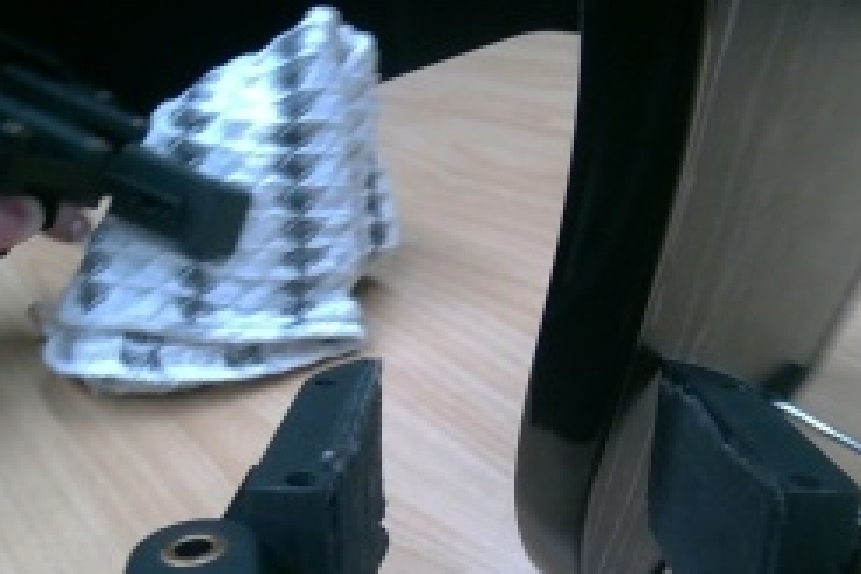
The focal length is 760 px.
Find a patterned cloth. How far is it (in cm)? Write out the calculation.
Position in the image: (166, 320)
Endpoints: (165, 389), (366, 37)
Apparent size = √((366 - 165)² + (389 - 37)²) = 405 px
Real size ≈ 14.0 cm
Distance from the camera = focal length · real size / apparent size = 760 · 14.0 / 405 = 26.3 cm
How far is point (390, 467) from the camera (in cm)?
22.3
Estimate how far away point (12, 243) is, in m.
0.235
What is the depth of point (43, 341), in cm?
31.0
